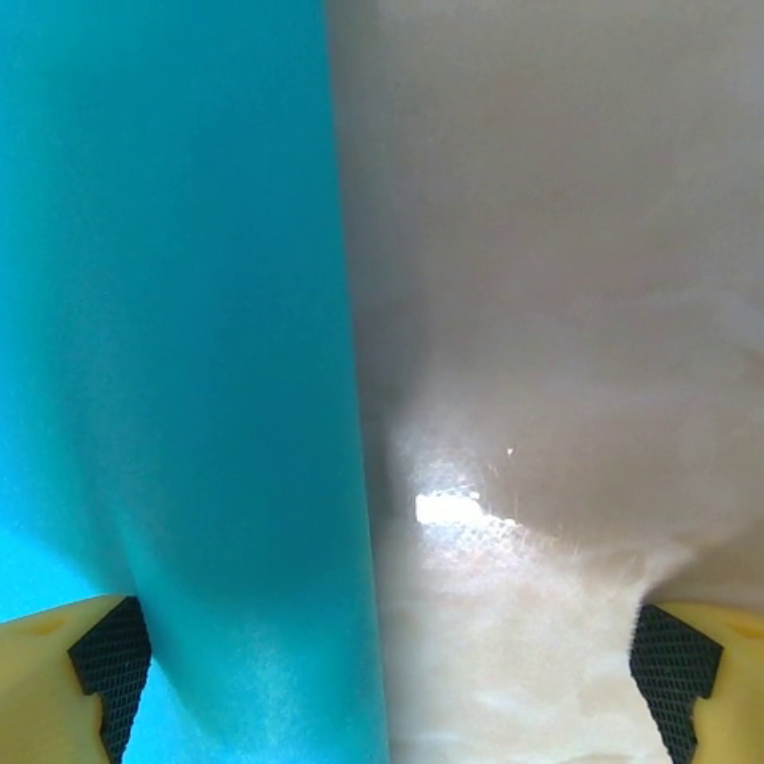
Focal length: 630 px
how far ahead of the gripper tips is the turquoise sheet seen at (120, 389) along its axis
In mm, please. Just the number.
8
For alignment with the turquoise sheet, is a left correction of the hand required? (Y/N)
Y.
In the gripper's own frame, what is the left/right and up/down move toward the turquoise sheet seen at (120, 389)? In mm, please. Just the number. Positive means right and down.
-38, -35
